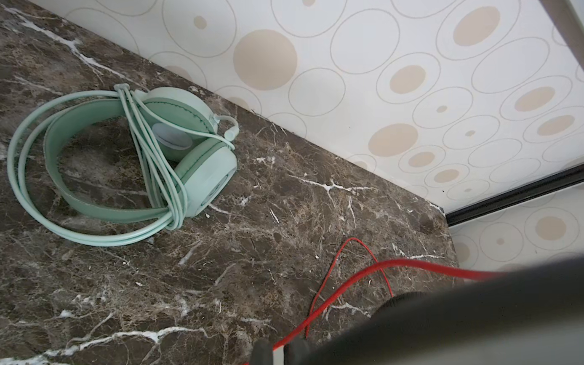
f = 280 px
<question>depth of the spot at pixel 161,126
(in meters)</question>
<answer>about 0.327 meters</answer>
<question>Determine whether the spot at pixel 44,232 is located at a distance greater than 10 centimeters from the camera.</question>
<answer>yes</answer>
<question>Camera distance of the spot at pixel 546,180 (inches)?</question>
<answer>about 30.1 inches</answer>
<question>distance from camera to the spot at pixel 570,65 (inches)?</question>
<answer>about 19.4 inches</answer>
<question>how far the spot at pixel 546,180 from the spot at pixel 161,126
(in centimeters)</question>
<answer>about 92.1 centimeters</answer>
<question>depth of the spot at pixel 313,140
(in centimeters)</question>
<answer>about 62.4 centimeters</answer>
